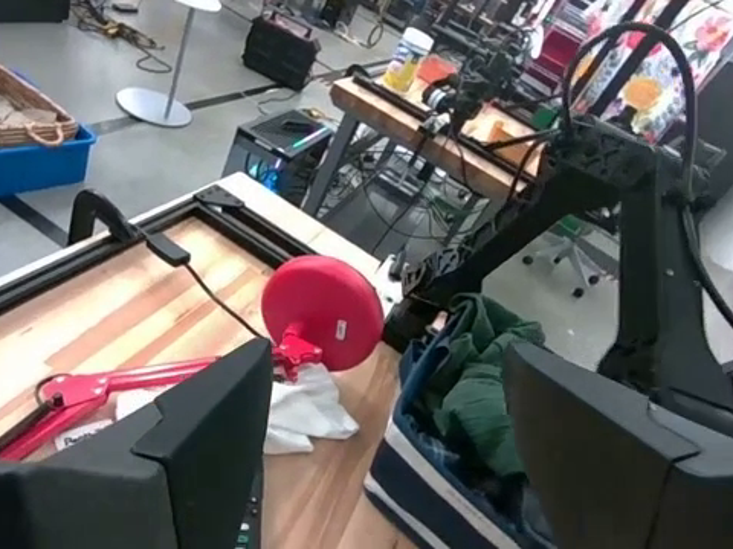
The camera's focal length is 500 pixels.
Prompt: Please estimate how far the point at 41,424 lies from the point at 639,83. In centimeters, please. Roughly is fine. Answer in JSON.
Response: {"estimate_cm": 372}

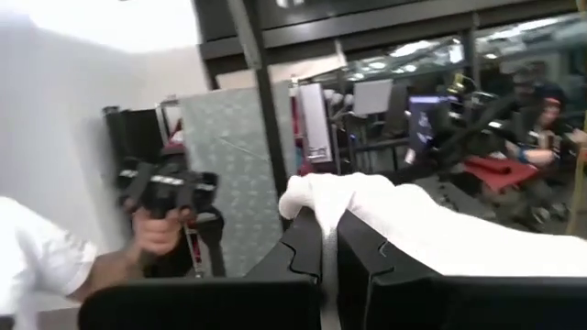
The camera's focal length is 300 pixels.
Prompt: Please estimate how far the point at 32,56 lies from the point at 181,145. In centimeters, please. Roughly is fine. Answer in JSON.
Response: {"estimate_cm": 142}

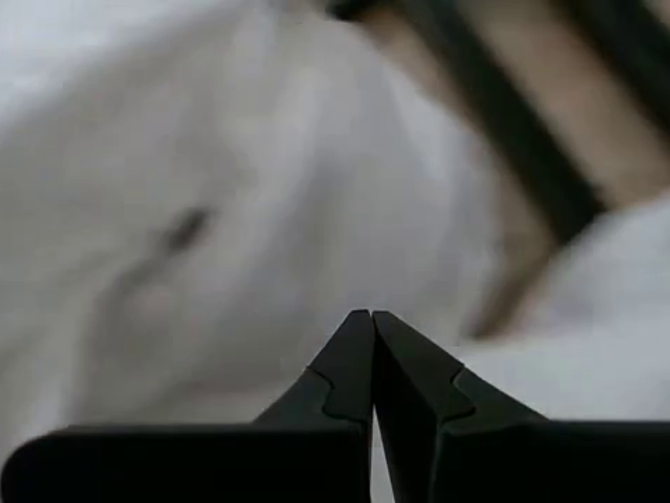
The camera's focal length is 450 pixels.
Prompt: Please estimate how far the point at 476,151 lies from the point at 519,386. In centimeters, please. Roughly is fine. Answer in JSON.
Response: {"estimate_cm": 10}

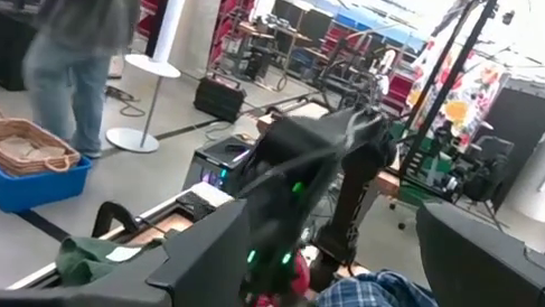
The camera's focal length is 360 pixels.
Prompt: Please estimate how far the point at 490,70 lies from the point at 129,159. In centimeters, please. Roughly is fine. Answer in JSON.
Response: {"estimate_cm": 343}

